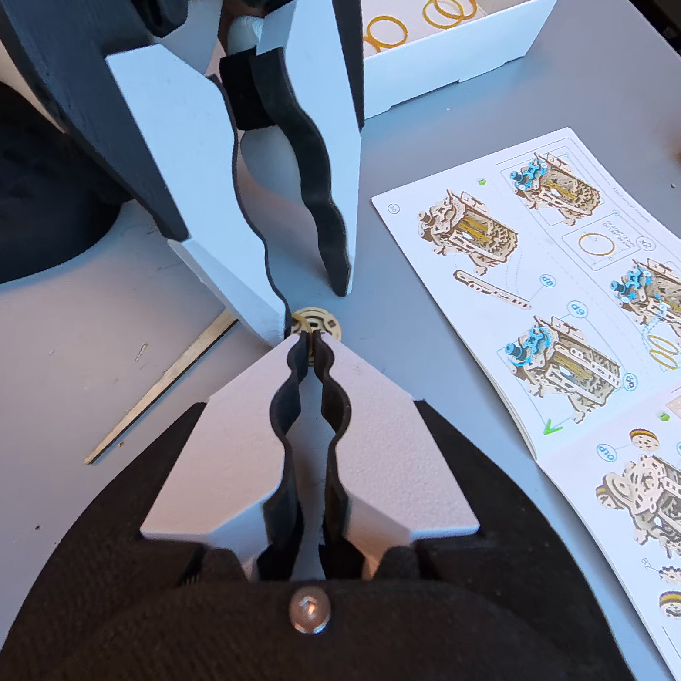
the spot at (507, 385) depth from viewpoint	16.6 cm
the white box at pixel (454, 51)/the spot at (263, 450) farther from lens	the white box at pixel (454, 51)
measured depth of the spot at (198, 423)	8.5 cm
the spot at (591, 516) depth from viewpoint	14.9 cm
